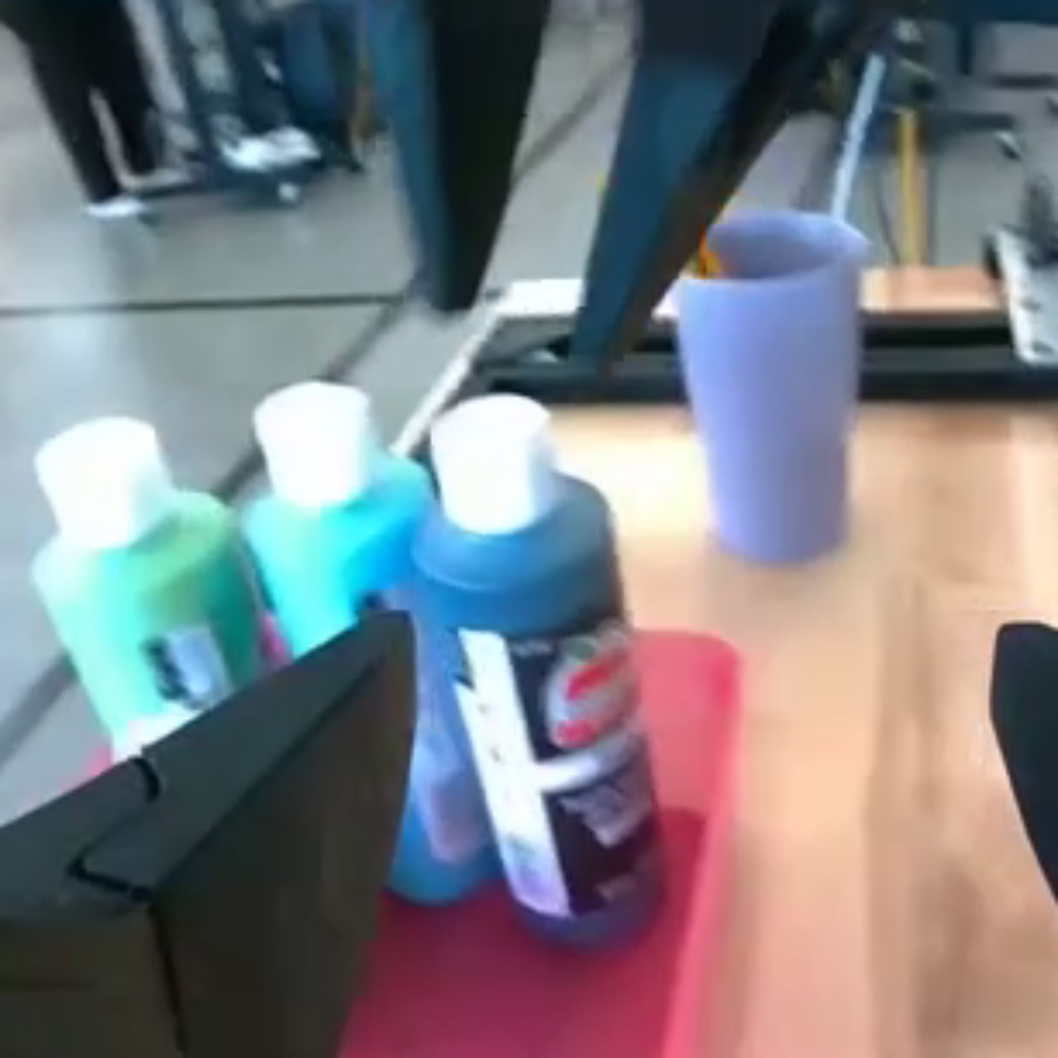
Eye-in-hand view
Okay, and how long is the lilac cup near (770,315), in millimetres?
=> approximately 145 millimetres
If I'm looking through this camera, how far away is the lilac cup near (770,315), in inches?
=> approximately 16.2 inches
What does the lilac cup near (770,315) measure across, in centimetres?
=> approximately 6.7 centimetres
